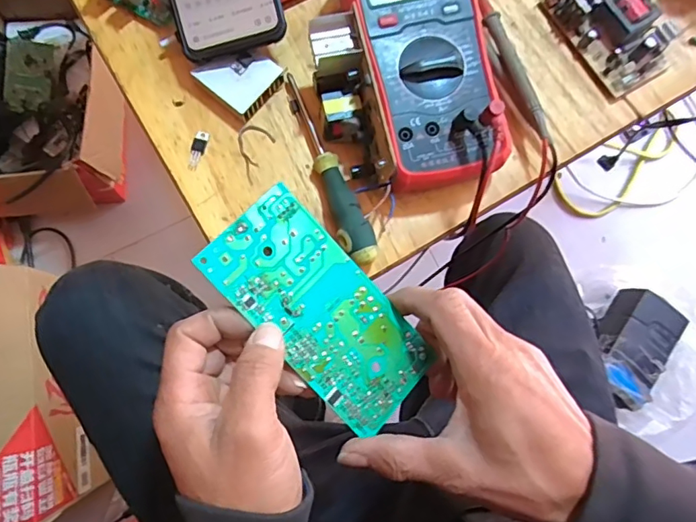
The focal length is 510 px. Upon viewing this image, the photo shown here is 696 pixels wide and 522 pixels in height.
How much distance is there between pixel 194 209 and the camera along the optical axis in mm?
372

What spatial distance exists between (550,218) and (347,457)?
32.22 inches

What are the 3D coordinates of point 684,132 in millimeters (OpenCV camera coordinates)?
(627, -241, 1014)

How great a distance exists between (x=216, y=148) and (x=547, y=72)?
0.263 meters

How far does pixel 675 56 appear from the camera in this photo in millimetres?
417

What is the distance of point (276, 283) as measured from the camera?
0.295 metres

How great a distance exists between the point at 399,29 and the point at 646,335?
73.4 centimetres

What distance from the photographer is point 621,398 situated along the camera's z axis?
0.848 m

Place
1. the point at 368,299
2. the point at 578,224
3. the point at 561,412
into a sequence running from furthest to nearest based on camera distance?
1. the point at 578,224
2. the point at 368,299
3. the point at 561,412

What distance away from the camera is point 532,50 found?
41.4 cm

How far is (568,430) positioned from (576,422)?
0.012m

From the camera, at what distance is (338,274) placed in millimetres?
311

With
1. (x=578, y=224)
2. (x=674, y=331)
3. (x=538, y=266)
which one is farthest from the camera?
(x=578, y=224)

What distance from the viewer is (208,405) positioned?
259mm

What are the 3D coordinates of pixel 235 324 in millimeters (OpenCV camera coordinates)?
(-64, 36, 284)

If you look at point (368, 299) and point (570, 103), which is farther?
point (570, 103)

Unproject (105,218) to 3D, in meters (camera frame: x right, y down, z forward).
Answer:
(-0.444, -0.078, 0.899)

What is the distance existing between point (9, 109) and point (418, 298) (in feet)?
2.950

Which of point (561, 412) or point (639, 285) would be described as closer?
point (561, 412)

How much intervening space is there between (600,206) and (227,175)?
31.81 inches

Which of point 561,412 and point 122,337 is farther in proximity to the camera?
point 122,337

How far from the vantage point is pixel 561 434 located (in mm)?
275

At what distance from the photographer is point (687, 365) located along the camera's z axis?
893 mm
